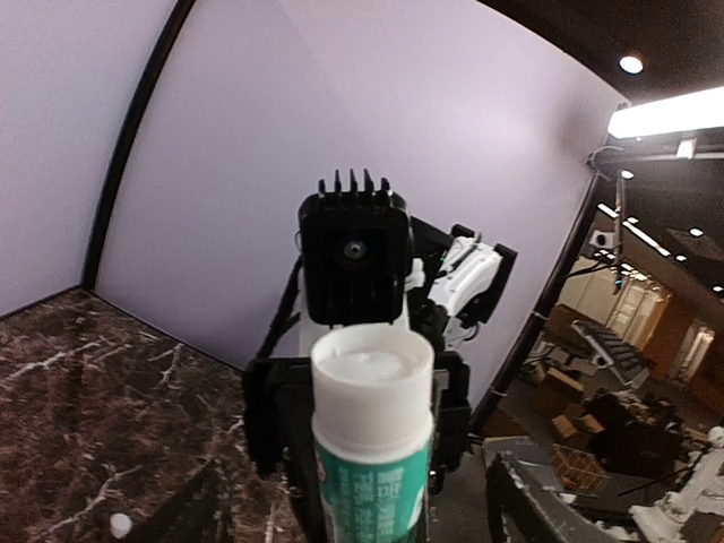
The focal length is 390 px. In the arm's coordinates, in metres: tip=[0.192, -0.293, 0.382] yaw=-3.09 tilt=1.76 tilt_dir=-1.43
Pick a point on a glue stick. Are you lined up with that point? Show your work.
Glue stick: at (370, 368)
Where the gripper would land if lowered straight down: (331, 526)
Gap right in the picture ≈ -0.017 m (measured parallel to the ground, though from here the point appears right of the landing spot)
Gap up in the picture ≈ -0.021 m (measured parallel to the ground, though from here the point appears above the landing spot)
Picture right, in the arm's axes = (cos(yaw), sin(yaw)) = (cos(-3.09), sin(-3.09)) = (-0.999, -0.052)
Picture up, in the arm's axes = (-sin(yaw), cos(yaw)) = (0.052, -0.999)
Move = gap right × picture right + gap up × picture up = -0.017 × (-0.999, -0.052) + (-0.021) × (0.052, -0.999) = (0.016, 0.022) m
Target = tip + move = (0.192, -0.293) + (0.016, 0.022) = (0.208, -0.271) m
Distance to move = √(0.016² + 0.022²) = 0.027 m
Lined up (within 0.02 m)? 0.027 ≥ 0.02, so no
